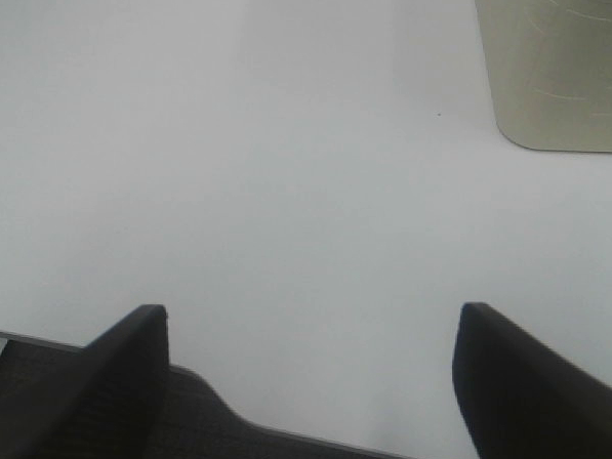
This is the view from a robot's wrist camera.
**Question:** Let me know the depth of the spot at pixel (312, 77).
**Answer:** Somewhere near 46.9 centimetres.

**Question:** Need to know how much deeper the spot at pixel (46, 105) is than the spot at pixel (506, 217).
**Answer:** Depth difference is 7.5 centimetres.

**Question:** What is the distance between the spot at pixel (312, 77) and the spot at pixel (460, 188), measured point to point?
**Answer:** About 17.2 centimetres.

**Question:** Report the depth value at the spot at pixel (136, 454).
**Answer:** 10.3 centimetres from the camera.

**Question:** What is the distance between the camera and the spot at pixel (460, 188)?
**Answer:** Depth: 40.0 centimetres.

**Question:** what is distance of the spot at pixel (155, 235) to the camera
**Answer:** The depth is 38.7 centimetres.

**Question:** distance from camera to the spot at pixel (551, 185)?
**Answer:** The camera is 39.9 centimetres from the spot at pixel (551, 185).

